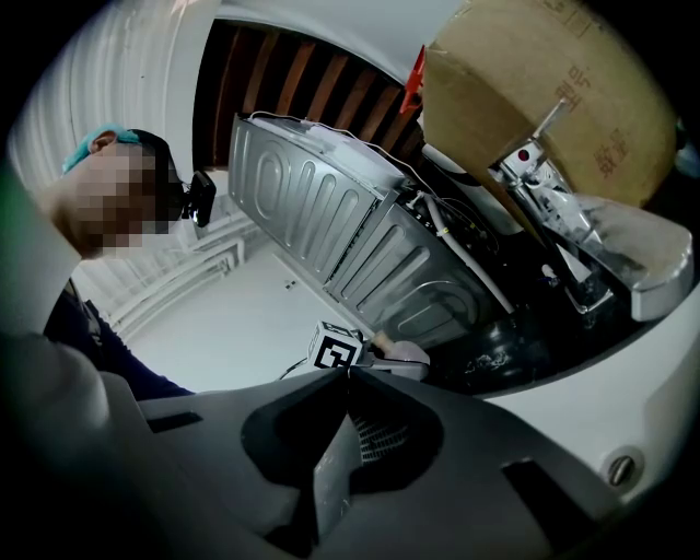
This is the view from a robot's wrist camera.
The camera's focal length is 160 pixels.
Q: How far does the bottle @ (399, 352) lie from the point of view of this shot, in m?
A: Maybe 0.272 m.
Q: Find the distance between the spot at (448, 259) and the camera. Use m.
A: That's 0.426 m.
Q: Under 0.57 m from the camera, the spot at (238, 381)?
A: no
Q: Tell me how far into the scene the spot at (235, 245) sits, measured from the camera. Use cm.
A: Roughly 187.8 cm.
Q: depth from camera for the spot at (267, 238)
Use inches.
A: Estimated at 100.0 in.
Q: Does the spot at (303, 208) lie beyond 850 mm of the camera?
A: no
